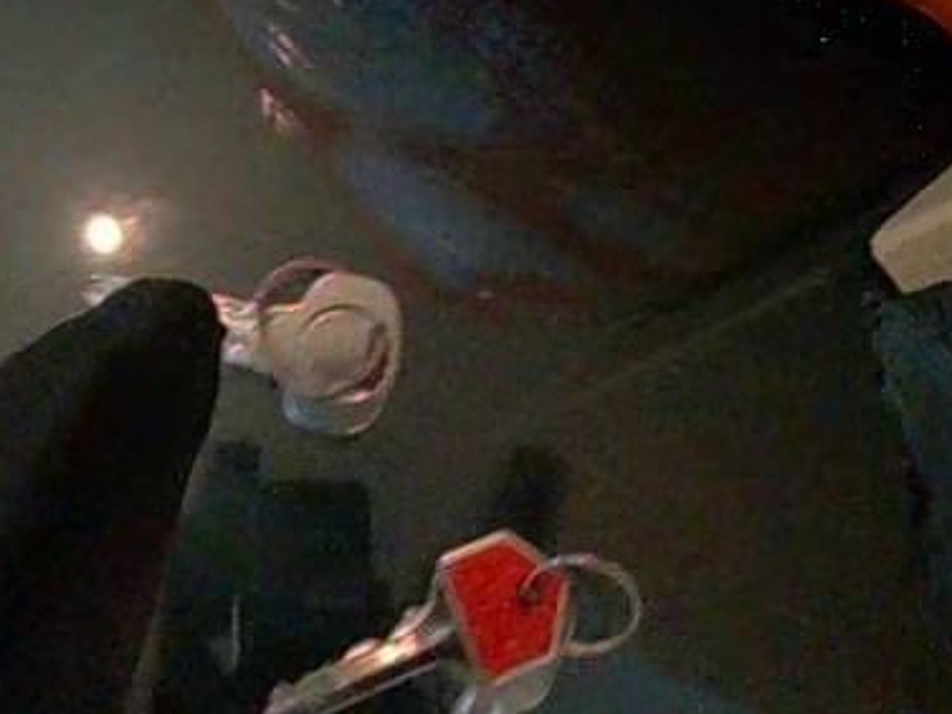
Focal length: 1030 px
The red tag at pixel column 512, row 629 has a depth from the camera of 16 centimetres.
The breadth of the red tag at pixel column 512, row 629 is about 2 centimetres.
